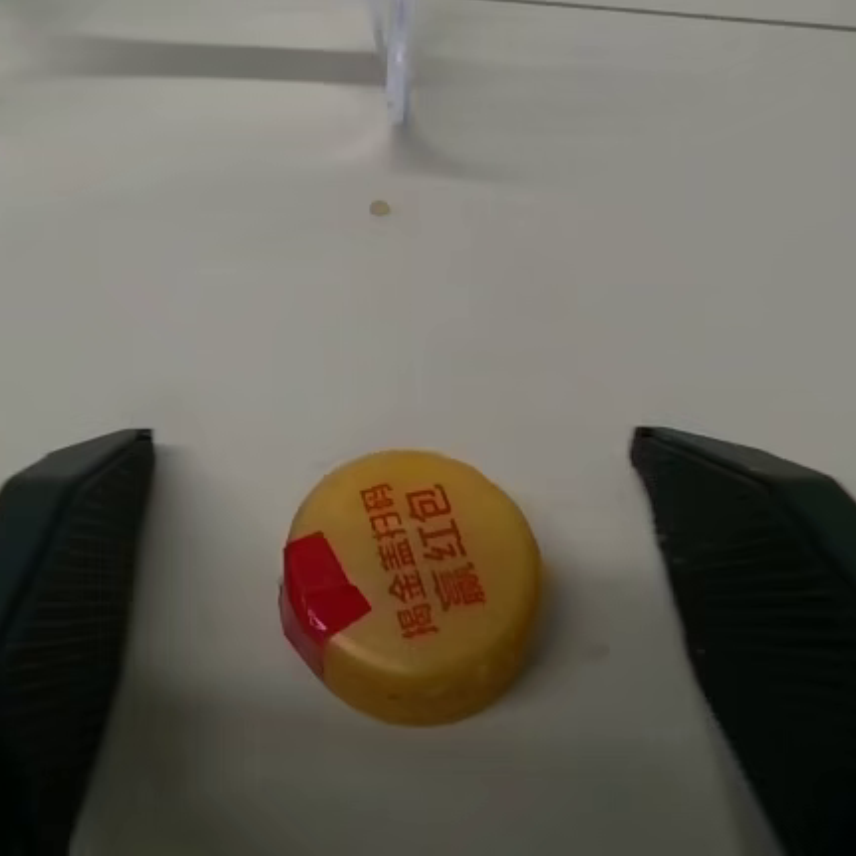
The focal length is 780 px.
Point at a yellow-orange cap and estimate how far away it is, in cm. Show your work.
Pixel: (416, 584)
Edges: (398, 723), (423, 452)
Span in pixels = sqrt((423 - 398)^2 + (723 - 452)^2) = 272 px
Physical span ≈ 3.1 cm
Distance = focal length * physical span / span in pixels = 780 * 3.1 / 272 = 8.9 cm
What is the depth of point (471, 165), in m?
0.152
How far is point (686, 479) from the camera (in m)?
0.085
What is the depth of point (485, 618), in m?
0.085
